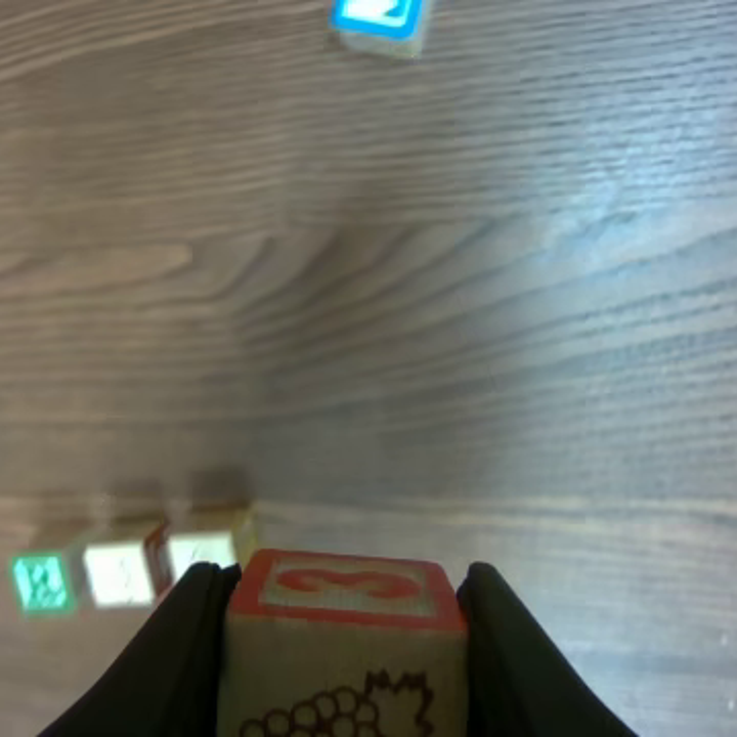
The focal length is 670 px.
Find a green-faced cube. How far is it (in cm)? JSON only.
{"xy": [41, 584], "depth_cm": 31.6}
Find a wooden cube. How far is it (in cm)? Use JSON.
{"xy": [344, 613], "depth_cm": 8.1}
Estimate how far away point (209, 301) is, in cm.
30.3
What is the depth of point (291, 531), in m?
0.316
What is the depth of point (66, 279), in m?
0.316
